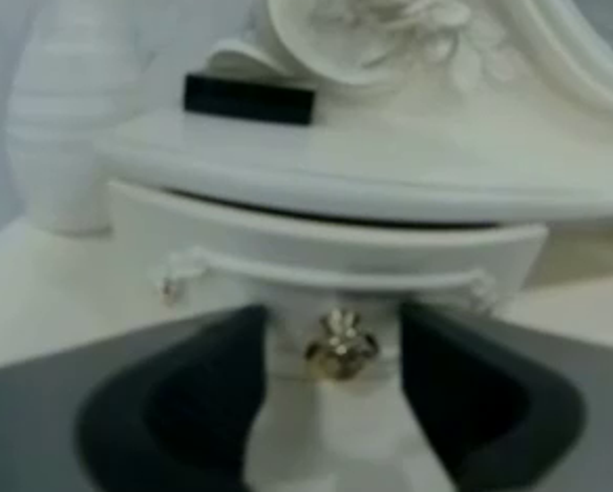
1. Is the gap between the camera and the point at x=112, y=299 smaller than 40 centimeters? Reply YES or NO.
YES.
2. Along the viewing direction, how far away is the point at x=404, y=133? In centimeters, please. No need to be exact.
Roughly 17 centimeters.
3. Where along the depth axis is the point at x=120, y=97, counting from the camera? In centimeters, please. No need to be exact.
Around 15 centimeters.
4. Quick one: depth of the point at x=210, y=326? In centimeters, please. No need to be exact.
Roughly 9 centimeters.
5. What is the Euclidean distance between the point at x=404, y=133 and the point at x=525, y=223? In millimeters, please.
~91 millimeters
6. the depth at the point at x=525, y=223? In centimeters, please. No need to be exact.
11 centimeters or so.
